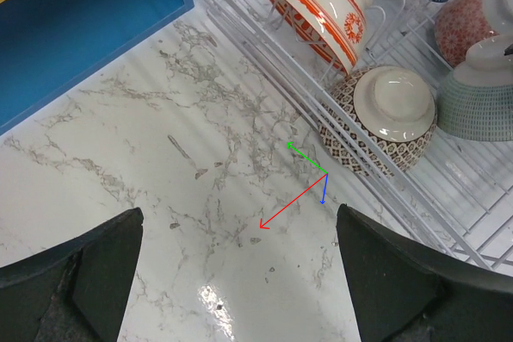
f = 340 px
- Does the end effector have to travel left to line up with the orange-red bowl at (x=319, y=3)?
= Nope.
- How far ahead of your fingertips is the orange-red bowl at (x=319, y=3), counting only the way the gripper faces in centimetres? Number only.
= 19.0
